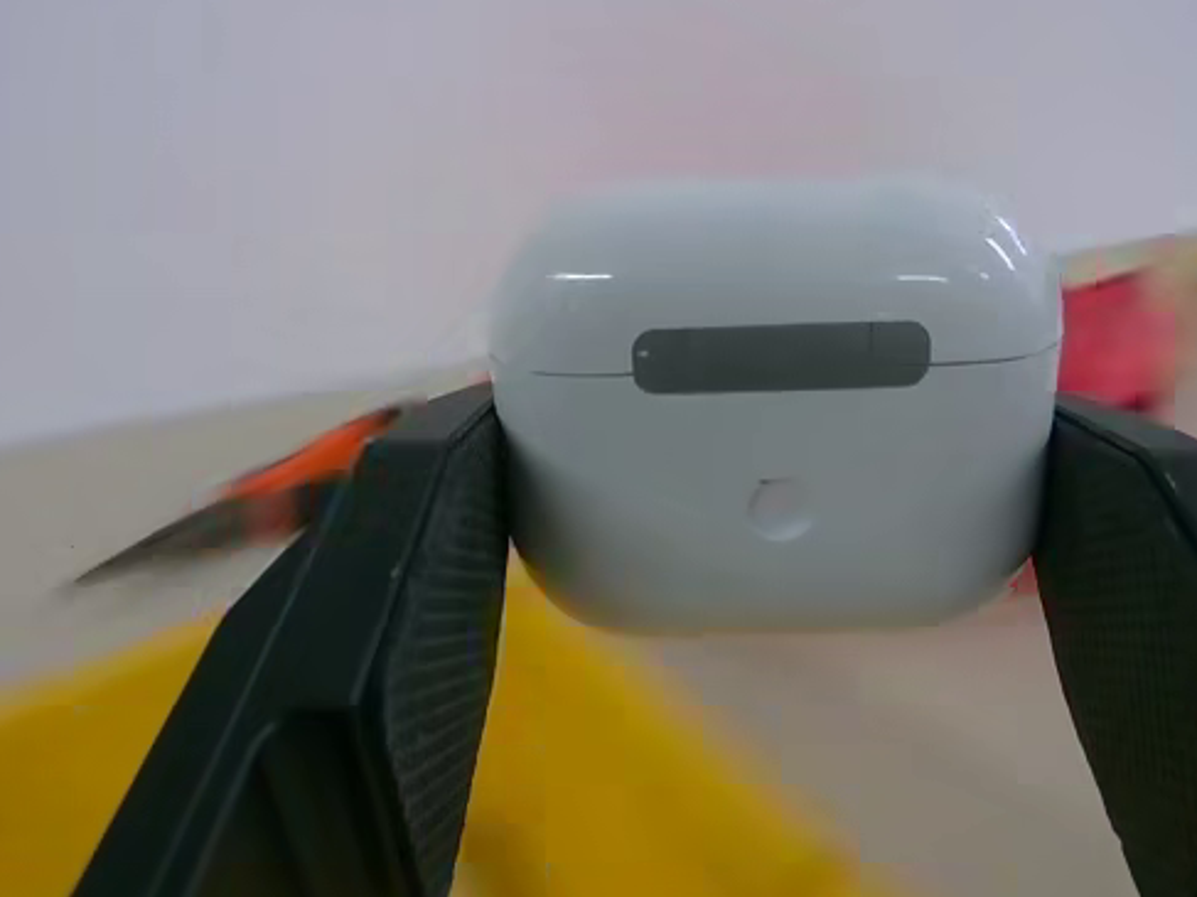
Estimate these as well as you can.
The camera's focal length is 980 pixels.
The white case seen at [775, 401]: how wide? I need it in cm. About 5.0 cm.
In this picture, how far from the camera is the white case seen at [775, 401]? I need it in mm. About 84 mm.
